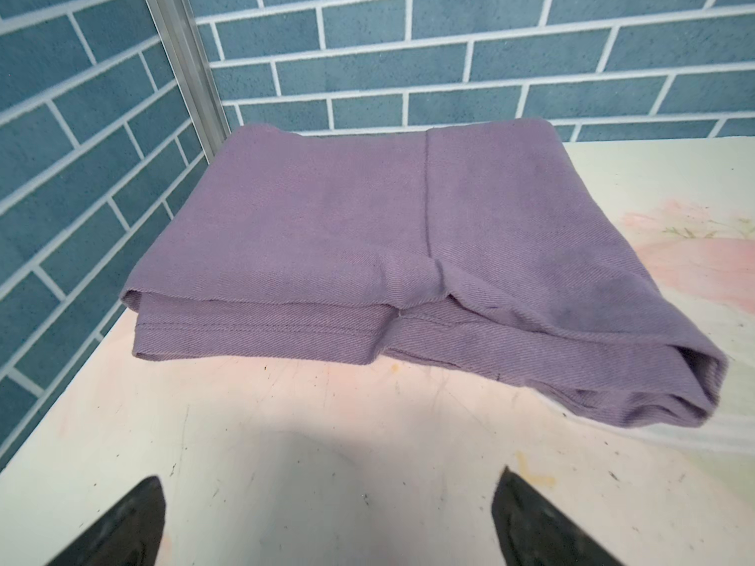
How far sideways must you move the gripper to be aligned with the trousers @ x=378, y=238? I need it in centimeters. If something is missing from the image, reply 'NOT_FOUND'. Approximately 3.5 centimetres right.
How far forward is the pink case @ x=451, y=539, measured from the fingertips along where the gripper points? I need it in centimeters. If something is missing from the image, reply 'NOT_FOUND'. NOT_FOUND
